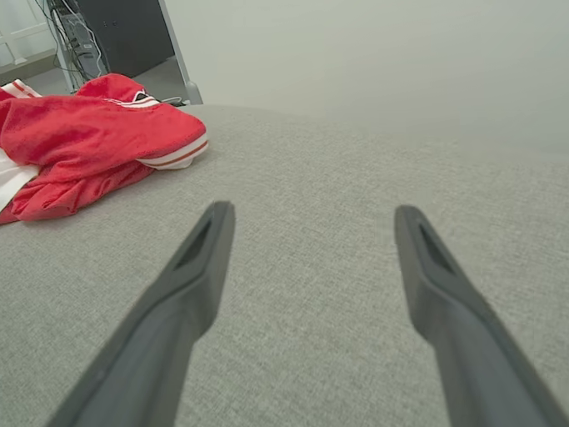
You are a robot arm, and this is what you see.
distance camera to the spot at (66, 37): 185 cm
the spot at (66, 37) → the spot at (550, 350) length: 217 cm
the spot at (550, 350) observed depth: 18 cm
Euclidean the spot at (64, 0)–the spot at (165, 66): 51 cm
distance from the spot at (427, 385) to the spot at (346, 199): 15 cm
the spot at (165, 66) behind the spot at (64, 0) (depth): 36 cm
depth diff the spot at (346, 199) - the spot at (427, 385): 13 cm
